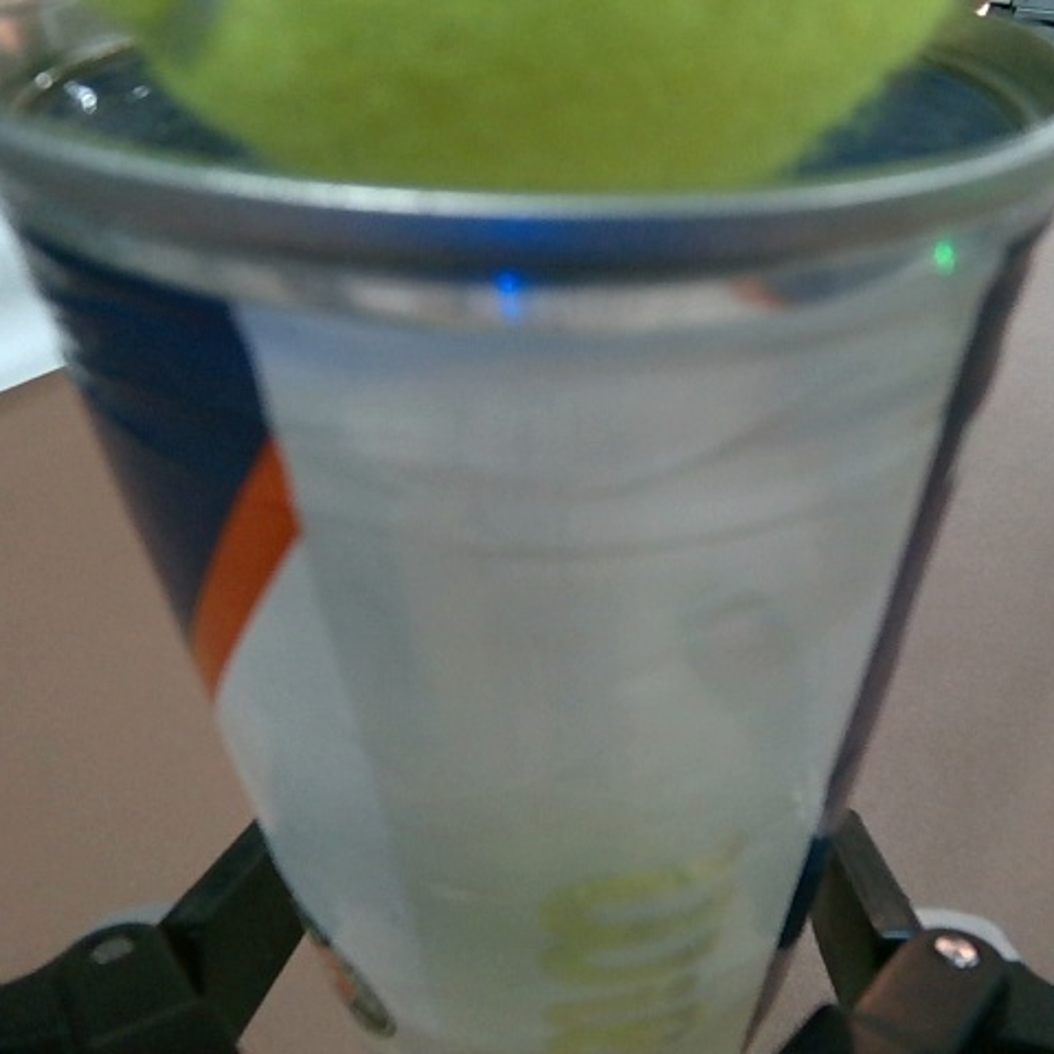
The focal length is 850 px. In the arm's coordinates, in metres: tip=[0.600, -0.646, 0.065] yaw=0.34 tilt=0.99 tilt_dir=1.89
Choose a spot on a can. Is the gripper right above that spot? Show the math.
Can: at (565, 662)
Where the gripper would land: (561, 858)
Gap right in the picture: about 0.002 m
Gap up in the picture: about -0.018 m, ignoring height (the point only appears above the landing spot because of the viewpoint)
Picture right, in the arm's axes = (cos(yaw), sin(yaw)) = (cos(0.34), sin(0.34)) = (0.943, 0.333)
Picture up, in the arm's axes = (-sin(yaw), cos(yaw)) = (-0.333, 0.943)
Move = gap right * picture right + gap up * picture up = 0.002 * (0.943, 0.333) + (-0.018) * (-0.333, 0.943) = (0.008, -0.016) m
Target = tip + move = (0.600, -0.646) + (0.008, -0.016) = (0.608, -0.662) m
Distance to move = sqrt(0.008^2 + (-0.016)^2) = 0.018 m
Lined up (within 0.02 m)? 0.018 < 0.02, so yes
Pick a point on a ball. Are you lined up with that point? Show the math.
Ball: at (545, 77)
Where the gripper would land: (561, 858)
Gap right in the picture: about -0.007 m
Gap up in the picture: about 0.129 m
Picture right, in the arm's axes = (cos(yaw), sin(yaw)) = (cos(0.34), sin(0.34)) = (0.943, 0.333)
Picture up, in the arm's axes = (-sin(yaw), cos(yaw)) = (-0.333, 0.943)
Move = gap right * picture right + gap up * picture up = -0.007 * (0.943, 0.333) + 0.129 * (-0.333, 0.943) = (-0.050, 0.119) m
Target = tip + move = (0.600, -0.646) + (-0.050, 0.119) = (0.550, -0.527) m
Distance to move = sqrt((-0.050)^2 + 0.119^2) = 0.129 m
Lined up (within 0.02 m)? 0.129 >= 0.02, so no
